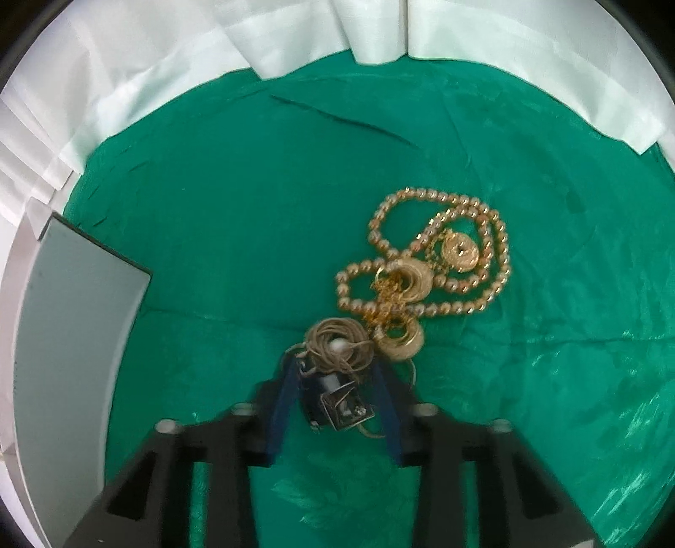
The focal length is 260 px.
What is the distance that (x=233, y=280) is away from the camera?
0.150m

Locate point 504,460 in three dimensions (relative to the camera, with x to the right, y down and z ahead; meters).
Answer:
(0.048, 0.048, 0.050)

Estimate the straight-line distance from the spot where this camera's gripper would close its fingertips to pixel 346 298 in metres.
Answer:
0.033

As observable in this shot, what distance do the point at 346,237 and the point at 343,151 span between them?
0.234 feet

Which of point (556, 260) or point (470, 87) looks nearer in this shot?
point (556, 260)

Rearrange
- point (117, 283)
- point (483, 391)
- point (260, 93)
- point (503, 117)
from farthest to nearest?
1. point (260, 93)
2. point (503, 117)
3. point (117, 283)
4. point (483, 391)

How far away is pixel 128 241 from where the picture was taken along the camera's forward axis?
0.182 metres

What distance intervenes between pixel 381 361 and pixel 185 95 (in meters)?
0.423

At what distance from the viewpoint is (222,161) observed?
0.609ft

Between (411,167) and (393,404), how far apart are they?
0.145 m

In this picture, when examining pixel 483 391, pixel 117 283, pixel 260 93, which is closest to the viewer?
pixel 483 391

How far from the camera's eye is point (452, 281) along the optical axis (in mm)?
126

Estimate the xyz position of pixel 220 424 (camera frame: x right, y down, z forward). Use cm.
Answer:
(-3.6, 4.2, 6.8)

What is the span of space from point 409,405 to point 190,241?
173mm

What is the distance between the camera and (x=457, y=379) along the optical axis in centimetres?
11.4

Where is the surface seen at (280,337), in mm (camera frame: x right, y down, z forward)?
(-29, 25, 135)

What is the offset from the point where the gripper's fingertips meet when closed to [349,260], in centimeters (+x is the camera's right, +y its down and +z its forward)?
(0.7, -5.3, 1.3)

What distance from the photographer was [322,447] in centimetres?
11.5

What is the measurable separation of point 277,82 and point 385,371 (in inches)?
11.59

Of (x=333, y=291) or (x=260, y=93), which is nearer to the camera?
(x=333, y=291)

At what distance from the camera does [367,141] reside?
0.167m

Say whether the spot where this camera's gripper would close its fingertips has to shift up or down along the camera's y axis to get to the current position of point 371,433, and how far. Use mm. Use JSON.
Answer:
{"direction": "down", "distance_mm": 34}

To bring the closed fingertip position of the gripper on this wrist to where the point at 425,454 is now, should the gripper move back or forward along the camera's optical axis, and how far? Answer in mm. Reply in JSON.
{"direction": "back", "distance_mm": 68}

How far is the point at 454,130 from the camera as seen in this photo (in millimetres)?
159

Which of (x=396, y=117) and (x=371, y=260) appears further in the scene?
(x=396, y=117)

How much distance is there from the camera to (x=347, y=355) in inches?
4.56

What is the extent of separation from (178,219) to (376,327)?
0.560 feet
